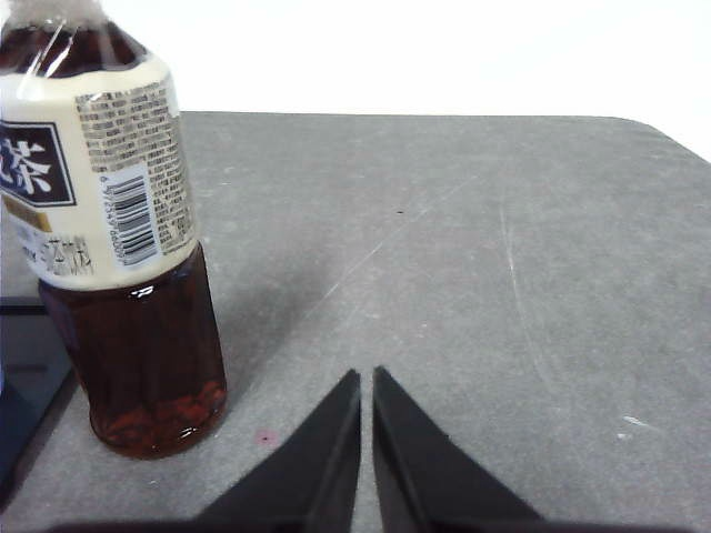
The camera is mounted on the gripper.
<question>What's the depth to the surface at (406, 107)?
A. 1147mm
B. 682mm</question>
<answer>B</answer>
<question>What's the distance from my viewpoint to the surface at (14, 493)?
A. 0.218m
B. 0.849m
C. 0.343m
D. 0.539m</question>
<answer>A</answer>
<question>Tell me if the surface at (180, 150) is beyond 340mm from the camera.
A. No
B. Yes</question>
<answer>A</answer>
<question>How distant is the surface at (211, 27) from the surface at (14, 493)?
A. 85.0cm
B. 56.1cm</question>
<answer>B</answer>
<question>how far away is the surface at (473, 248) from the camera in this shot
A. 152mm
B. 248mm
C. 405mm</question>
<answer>C</answer>
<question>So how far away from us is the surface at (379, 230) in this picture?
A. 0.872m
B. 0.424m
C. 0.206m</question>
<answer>B</answer>
